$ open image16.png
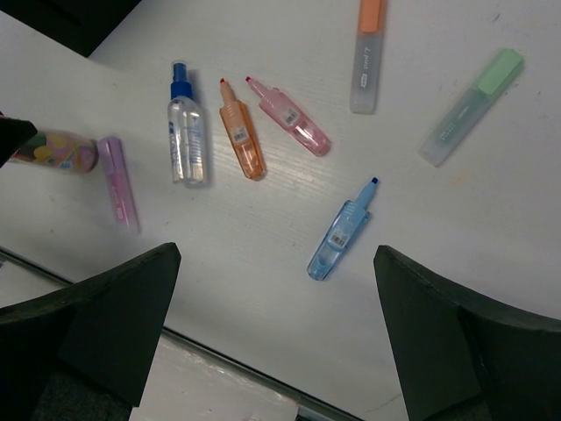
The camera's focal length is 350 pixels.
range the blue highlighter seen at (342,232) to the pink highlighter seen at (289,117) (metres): 0.124
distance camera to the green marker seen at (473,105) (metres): 0.305
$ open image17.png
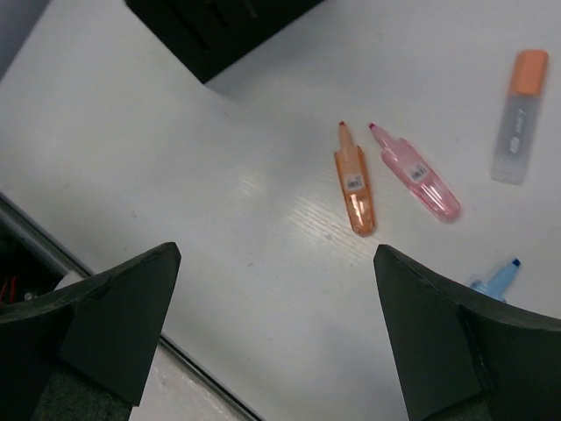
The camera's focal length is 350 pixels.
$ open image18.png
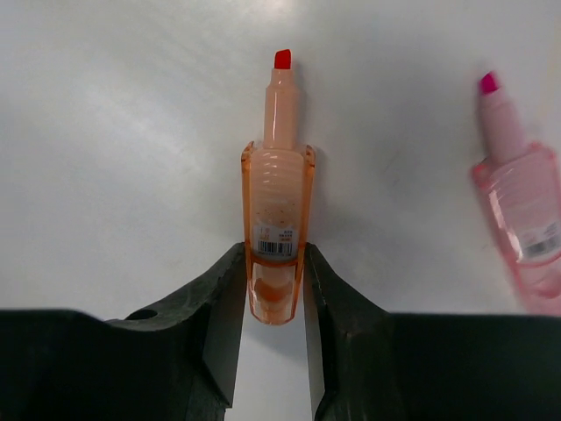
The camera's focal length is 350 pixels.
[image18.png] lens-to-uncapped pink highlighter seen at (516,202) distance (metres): 0.127
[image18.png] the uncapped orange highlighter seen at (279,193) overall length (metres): 0.109
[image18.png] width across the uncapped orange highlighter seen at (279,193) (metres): 0.026
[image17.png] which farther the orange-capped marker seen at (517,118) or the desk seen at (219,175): desk
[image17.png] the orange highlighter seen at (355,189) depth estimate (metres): 0.313
